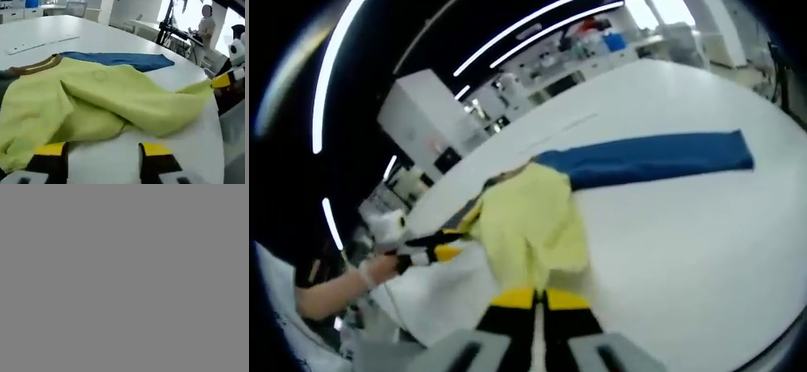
Input: does point (122, 135) sit further than 30 centimeters away from the lens
Reply YES or NO.
Output: NO.
Input: how far point (180, 139) from the long blue cloth strip seen at (117, 59)
[centimeters]
Output: 26.7 centimeters.
Input: Can you see whether point (126, 12) or the long blue cloth strip seen at (117, 59) is farther from the camera?
Output: Point (126, 12).
Input: How far back from the lens is point (32, 24), in centimeters?
Output: 52.1 centimeters.
Input: How far from the camera would you say point (180, 139) is, in centimeters?
Output: 20.2 centimeters.
Input: What's the range from the camera to point (206, 80), in centimeters?
Output: 27.1 centimeters.
